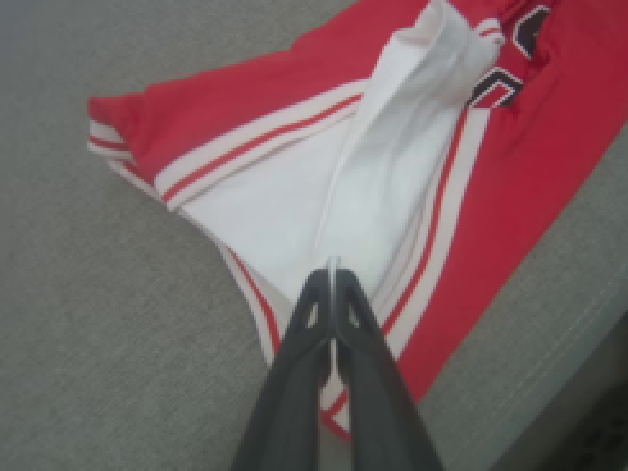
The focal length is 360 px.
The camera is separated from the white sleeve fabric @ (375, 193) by 14.2 cm.
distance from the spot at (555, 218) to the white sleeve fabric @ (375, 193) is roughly 9.8 cm
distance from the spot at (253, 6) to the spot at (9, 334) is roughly 23.2 cm
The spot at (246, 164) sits 16.2 cm from the camera.
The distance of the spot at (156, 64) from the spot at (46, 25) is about 12.0 cm.
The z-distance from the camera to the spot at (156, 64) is 23.1 cm.
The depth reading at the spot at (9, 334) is 17.6 cm.
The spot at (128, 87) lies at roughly 22.5 cm from the camera.
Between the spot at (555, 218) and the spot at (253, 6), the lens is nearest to the spot at (555, 218).
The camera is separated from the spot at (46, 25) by 27.6 cm.
